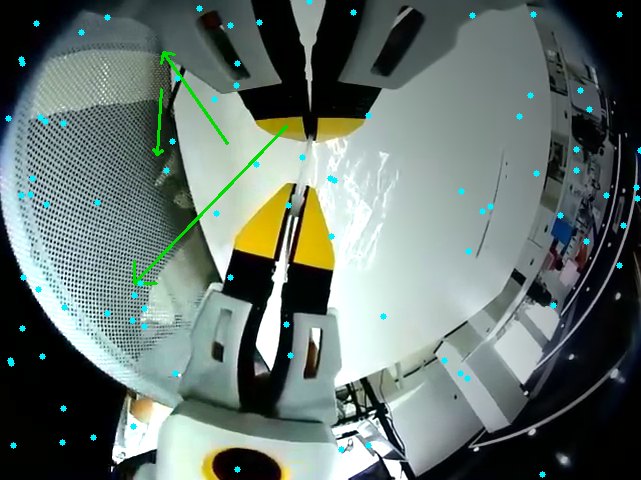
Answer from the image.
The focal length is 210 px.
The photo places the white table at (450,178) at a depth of 290 millimeters.
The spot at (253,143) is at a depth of 191 millimeters.
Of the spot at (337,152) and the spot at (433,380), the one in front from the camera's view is the spot at (337,152).
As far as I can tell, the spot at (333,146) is 217 millimeters from the camera.
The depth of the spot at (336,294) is 338 millimeters.
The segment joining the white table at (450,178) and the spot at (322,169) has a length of 227 millimeters.
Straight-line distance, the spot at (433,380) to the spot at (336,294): 4844 millimeters.
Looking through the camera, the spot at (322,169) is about 227 millimeters away.
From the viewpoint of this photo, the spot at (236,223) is 228 millimeters away.
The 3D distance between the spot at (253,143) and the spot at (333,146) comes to 85 millimeters.
